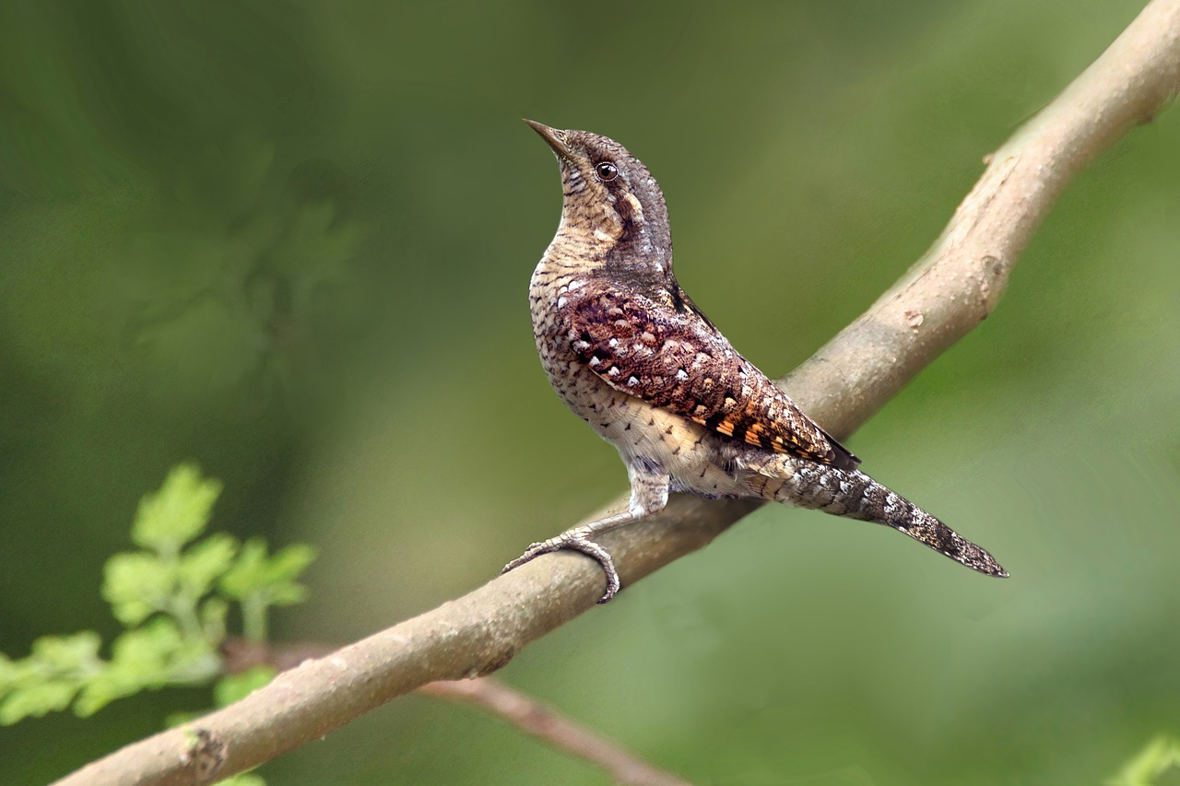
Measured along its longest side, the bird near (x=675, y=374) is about 16.0 centimeters.
